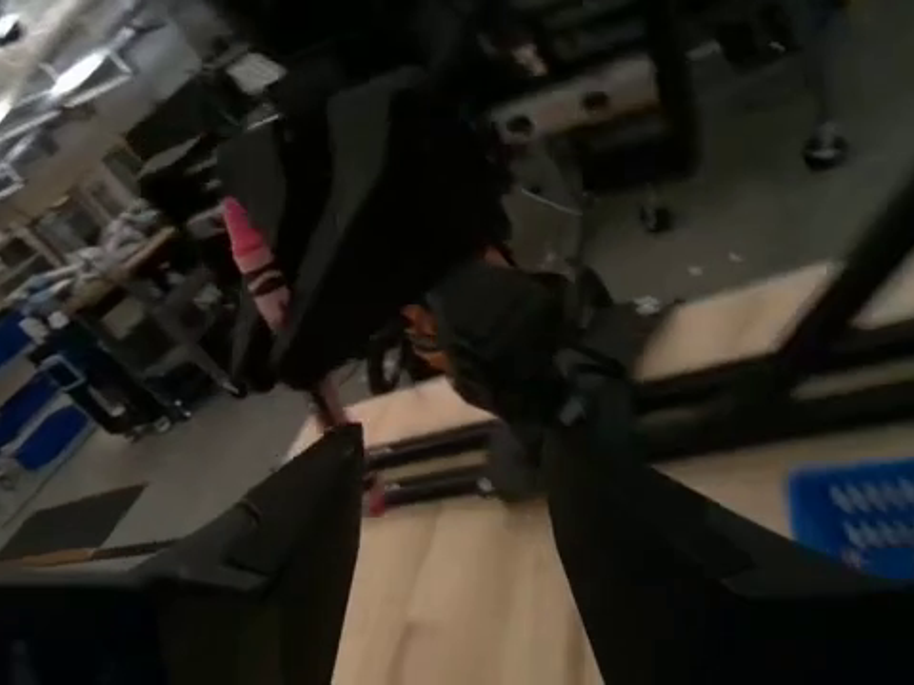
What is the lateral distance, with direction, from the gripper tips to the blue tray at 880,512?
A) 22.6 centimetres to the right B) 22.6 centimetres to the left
A

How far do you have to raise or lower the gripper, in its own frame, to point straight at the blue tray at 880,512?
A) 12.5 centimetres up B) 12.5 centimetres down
B

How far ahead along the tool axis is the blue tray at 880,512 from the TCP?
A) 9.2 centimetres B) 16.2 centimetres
B

